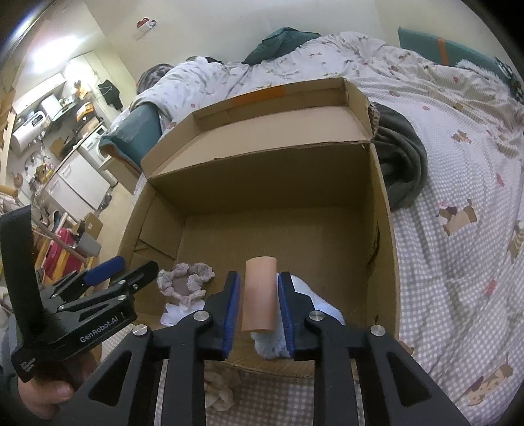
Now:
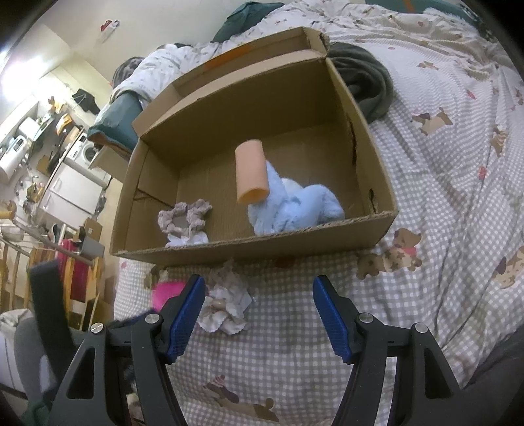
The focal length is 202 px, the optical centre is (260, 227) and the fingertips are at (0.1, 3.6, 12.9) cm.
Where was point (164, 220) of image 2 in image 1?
[163, 281]
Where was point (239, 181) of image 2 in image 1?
[246, 310]
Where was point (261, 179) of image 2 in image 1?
[269, 315]
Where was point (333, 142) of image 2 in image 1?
[352, 236]
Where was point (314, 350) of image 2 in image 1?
out of view
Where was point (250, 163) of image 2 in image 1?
[260, 290]
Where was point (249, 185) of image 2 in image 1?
[256, 325]
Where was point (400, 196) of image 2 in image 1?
[405, 305]
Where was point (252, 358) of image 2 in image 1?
out of view
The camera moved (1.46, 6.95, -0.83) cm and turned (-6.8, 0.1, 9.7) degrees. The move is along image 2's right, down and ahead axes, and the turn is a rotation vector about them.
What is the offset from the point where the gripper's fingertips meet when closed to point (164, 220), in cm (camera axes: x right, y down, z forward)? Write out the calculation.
Match in image 1: (163, 281)
Lens distortion: too large to triangulate
Estimated depth ≈ 24.3 cm
Right of the camera ≈ -12.6 cm
Down from the camera ≈ -0.9 cm
From the fingertips = (right, down, depth) − fingertips = (-12.6, -0.9, 24.3) − (0.1, 3.6, 12.9) = (-12.7, -4.5, 11.4) cm
Between the fingers? no
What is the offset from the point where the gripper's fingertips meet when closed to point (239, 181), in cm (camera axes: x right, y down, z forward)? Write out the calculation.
Match in image 1: (246, 310)
Lens distortion: small
Without the rotation = (246, 310) rotated by (6.8, -0.1, -9.7) degrees = (258, 284)
Disparity in y = 284 − 181 = 103 px
Pixels from centre = 284 − 227 = 57 px
Depth = (focal length × move down − pixels from centre × move ahead) / disparity = (202 × 6.95 − 57 × (-0.83)) / 103 = (1403.9 − (-47.31)) / 103 = 1451.21 / 103 = 14.1 cm
Right of the camera = (x − centre x) × depth / focal length = (239 − 260) × 14.1 / 202 = -1.5 cm
Down from the camera = (y − centre y) × depth / focal length = (181 − 227) × 14.1 / 202 = -3.2 cm
From the fingertips = (right, down, depth) − fingertips = (-1.5, -3.2, 14.1) − (0.1, 3.6, 12.9) = (-1.6, -6.8, 1.2) cm
Between the fingers? no
